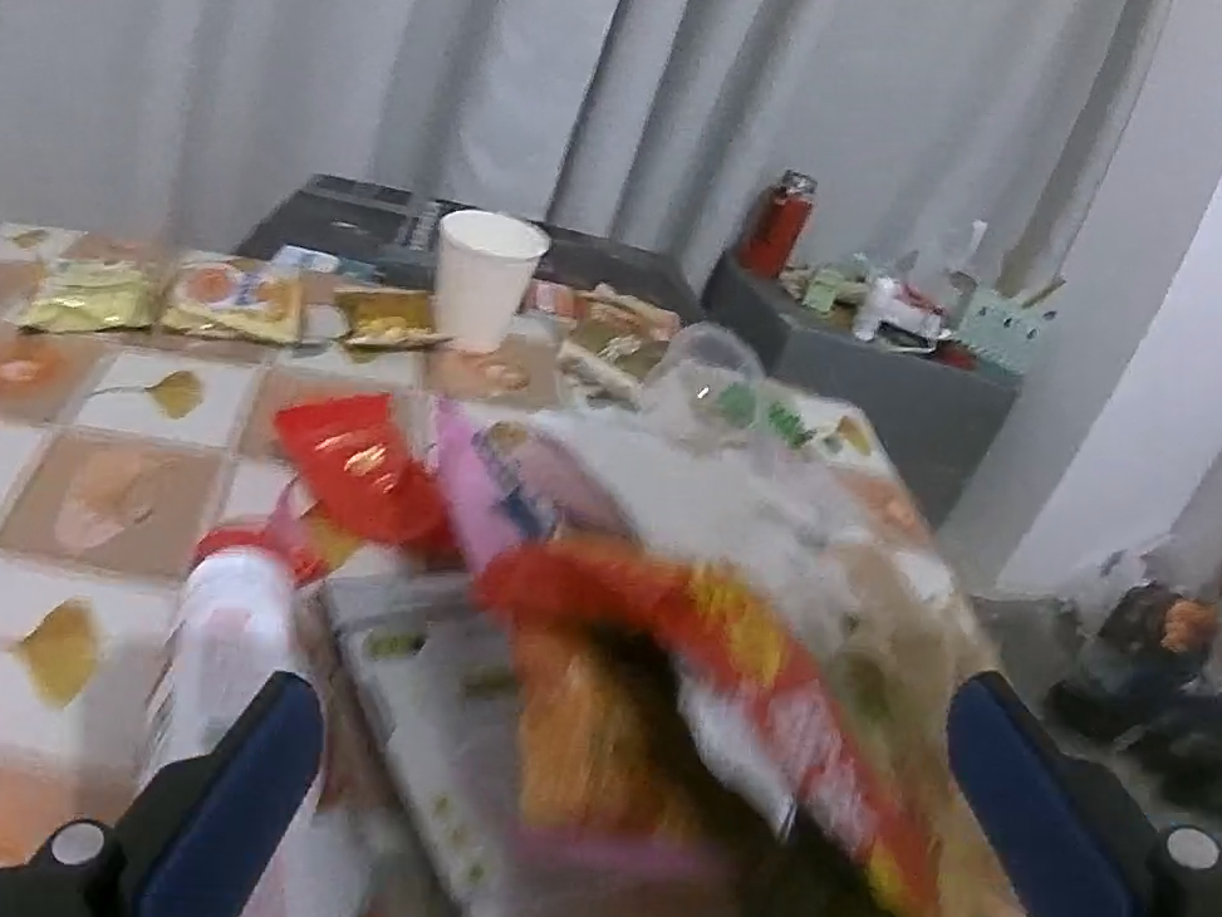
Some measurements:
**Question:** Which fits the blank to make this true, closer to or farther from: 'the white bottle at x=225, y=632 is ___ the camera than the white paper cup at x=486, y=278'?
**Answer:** closer to

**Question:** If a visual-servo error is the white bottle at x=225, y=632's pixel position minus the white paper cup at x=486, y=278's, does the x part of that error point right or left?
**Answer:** left

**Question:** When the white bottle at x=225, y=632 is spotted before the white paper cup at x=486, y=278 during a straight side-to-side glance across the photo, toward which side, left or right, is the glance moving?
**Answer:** right

